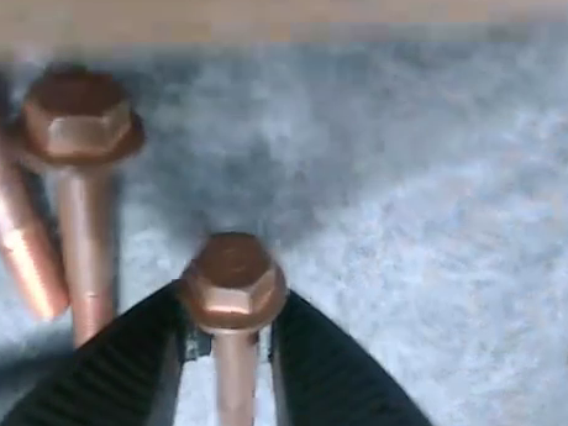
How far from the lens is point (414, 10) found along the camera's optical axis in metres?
0.09

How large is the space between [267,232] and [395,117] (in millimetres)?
38

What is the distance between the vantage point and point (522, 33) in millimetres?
100

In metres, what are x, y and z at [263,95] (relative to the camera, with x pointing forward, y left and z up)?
(0.101, 0.004, 0.021)

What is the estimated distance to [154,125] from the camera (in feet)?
0.33

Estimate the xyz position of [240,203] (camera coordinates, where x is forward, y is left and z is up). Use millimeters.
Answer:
(117, 9, 2)

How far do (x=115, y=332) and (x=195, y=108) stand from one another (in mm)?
45

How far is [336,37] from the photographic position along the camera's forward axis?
0.312ft

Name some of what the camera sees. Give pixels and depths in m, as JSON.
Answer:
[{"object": "held bolt", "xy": [232, 271], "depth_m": 0.105}]

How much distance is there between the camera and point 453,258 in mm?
140

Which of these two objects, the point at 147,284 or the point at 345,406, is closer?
the point at 345,406

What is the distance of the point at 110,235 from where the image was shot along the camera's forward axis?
0.353ft

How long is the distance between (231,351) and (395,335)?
64mm

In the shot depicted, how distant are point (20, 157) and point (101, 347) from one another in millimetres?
37

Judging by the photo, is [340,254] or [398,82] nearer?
[398,82]

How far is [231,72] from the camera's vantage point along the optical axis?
0.10 metres

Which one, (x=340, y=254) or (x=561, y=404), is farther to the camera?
(x=561, y=404)

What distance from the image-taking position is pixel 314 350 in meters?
0.10
